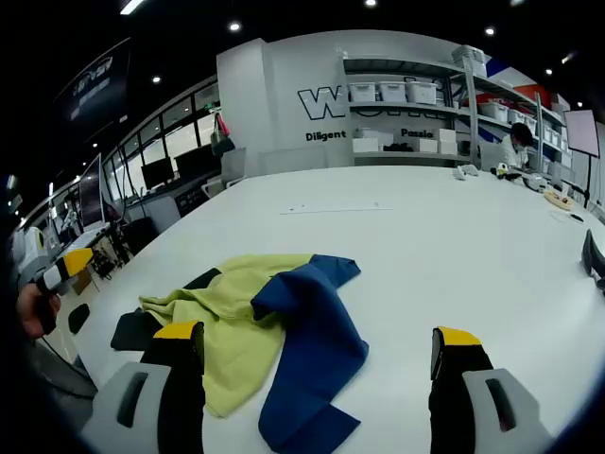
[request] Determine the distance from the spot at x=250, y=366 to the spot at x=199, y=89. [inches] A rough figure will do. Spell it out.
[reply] One hundred sixty-six inches.
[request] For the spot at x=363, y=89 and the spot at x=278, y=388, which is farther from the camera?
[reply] The spot at x=363, y=89.
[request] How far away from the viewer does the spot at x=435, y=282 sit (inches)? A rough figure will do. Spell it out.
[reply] Nine inches.
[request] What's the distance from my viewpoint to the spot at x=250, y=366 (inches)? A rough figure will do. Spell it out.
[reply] Seven inches.
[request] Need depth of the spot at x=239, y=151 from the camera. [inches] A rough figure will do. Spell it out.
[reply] Eighty inches.
